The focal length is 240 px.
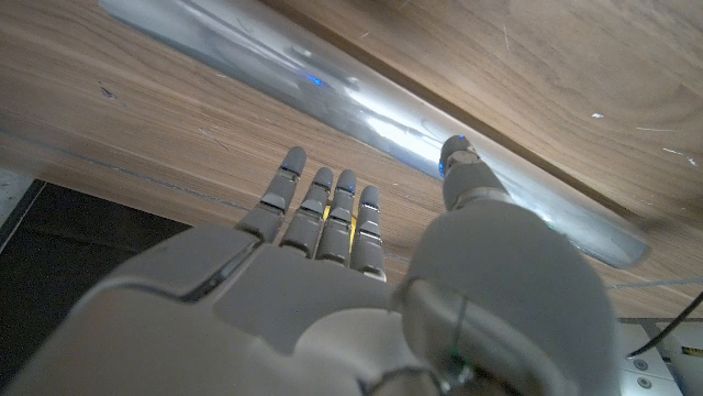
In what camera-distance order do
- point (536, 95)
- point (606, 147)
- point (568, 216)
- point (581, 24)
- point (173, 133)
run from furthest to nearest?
point (173, 133), point (568, 216), point (606, 147), point (536, 95), point (581, 24)

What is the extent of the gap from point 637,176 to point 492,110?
6.10 inches

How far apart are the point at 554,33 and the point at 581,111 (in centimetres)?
6.8

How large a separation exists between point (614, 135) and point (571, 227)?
0.086m

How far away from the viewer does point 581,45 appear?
14.5 cm

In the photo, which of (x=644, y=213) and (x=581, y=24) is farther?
(x=644, y=213)

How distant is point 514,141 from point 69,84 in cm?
46.6

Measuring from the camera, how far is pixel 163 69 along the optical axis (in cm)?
22.9

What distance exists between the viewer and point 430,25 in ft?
0.498

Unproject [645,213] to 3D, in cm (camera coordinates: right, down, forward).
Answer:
(30.3, 0.7, 25.6)

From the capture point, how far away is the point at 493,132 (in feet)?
0.677

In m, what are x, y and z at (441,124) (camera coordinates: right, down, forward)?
(0.067, -0.059, 0.191)

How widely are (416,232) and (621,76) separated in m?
0.288

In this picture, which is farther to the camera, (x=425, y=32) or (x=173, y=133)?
(x=173, y=133)

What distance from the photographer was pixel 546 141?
20.4cm

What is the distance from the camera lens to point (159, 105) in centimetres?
27.6

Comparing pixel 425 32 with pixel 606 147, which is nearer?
pixel 425 32

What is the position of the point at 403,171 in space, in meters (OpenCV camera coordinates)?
(0.053, -0.037, 0.272)

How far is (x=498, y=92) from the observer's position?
6.99 inches

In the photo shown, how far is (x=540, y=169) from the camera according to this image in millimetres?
220

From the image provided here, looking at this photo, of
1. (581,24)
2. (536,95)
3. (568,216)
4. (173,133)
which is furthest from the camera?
(173,133)

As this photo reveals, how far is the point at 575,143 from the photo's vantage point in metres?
0.202

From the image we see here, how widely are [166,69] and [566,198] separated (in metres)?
0.389
